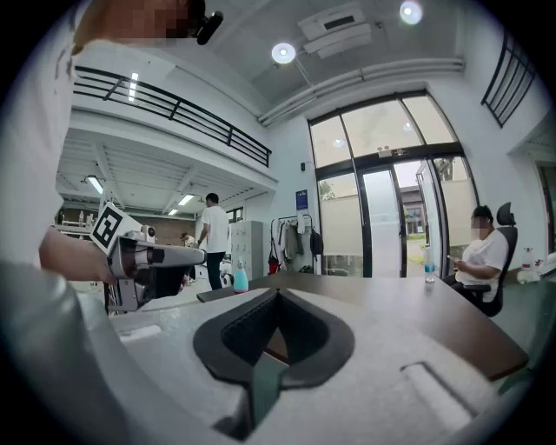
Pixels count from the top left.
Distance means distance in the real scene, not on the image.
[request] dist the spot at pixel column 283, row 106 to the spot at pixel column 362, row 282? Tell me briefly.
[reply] Around 13.9ft.
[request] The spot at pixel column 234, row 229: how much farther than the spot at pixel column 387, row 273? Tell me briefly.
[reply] Approximately 5.0ft.
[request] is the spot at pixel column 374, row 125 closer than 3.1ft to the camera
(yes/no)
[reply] no
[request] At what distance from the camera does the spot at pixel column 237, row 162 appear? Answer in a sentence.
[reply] It's roughly 7.8ft from the lens.
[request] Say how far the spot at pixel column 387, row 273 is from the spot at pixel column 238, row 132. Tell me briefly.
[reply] roughly 14.3ft
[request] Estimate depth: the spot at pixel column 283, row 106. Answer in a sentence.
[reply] It's roughly 9.5ft from the lens.
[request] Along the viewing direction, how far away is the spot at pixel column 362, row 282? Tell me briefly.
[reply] Approximately 2.4ft.
